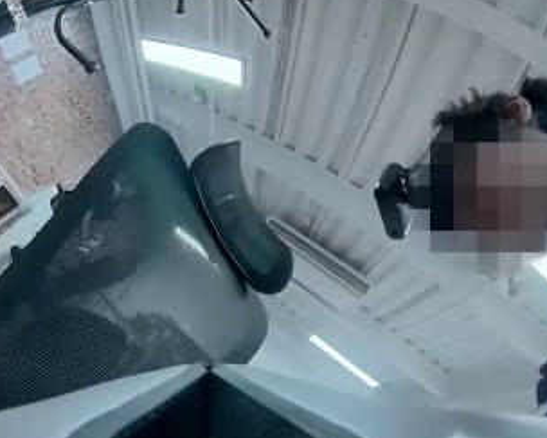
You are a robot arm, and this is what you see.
Input: How much distance separates the camera from the surface at (x=335, y=45)? Answer in a sentence.
Output: The surface at (x=335, y=45) has a depth from the camera of 6ft.
Input: Compute the depth of the surface at (x=80, y=24) in camera coordinates. Answer in a sentence.
Output: The camera depth at the surface at (x=80, y=24) is 6ft.
Input: Of the surface at (x=80, y=40) and the backrest at (x=69, y=298), which has the smaller depth? Answer in a sentence.
Output: When the surface at (x=80, y=40) and the backrest at (x=69, y=298) are compared by distance to the camera, the closer is the backrest at (x=69, y=298).
Input: Looking at this photo, is the surface at (x=436, y=78) or the surface at (x=438, y=374) farther from where the picture was taken? Answer in a sentence.
Output: Between the surface at (x=438, y=374) and the surface at (x=436, y=78), the one that lies farther from the camera is the surface at (x=438, y=374).
Input: depth from camera for the surface at (x=148, y=330)
Answer in a sentence.
Output: The estimated depth of the surface at (x=148, y=330) from the camera is 1ft.
